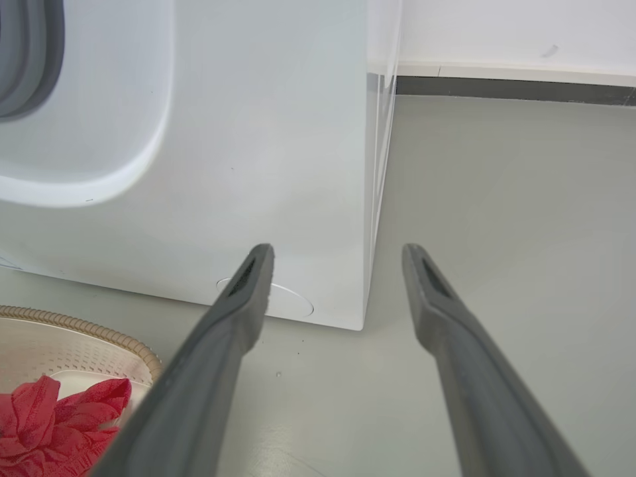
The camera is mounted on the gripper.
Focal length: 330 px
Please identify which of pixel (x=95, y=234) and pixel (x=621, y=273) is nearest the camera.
Pixel (x=95, y=234)
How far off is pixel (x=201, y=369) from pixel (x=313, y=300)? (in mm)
294 mm
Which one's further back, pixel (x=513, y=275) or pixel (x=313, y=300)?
Pixel (x=513, y=275)
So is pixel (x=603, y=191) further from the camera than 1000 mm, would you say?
No
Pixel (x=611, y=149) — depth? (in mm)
574 mm
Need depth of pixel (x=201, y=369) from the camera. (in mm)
69 mm
